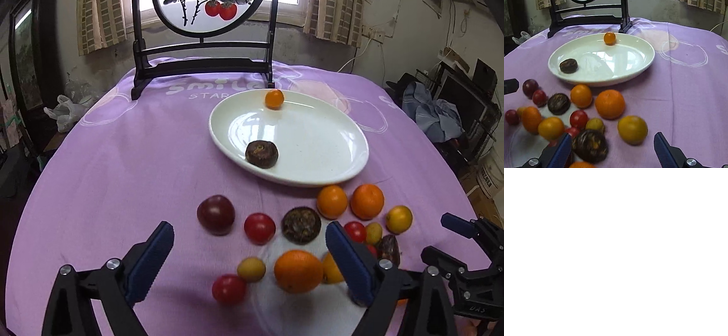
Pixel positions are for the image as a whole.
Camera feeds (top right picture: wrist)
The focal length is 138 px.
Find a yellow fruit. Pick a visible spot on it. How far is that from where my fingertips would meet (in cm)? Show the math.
Where the fingertips would meet: pixel (614, 136), depth ≈ 12.9 cm
Yellow fruit: pixel (632, 129), depth ≈ 16.9 cm
Forward = object depth - fingertip depth = 16.9 - 12.9 = 4.0 cm
Right of the fingertips ≈ 2.3 cm
Down from the fingertips ≈ 0.2 cm
Total distance = √(forward² + right² + down²) = √(4.0² + 2.3² + 0.2²) = 4.6 cm
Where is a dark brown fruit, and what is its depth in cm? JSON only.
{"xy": [591, 145], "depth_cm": 15.6}
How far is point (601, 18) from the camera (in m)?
0.495
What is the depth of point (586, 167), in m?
0.138
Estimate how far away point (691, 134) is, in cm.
18.2
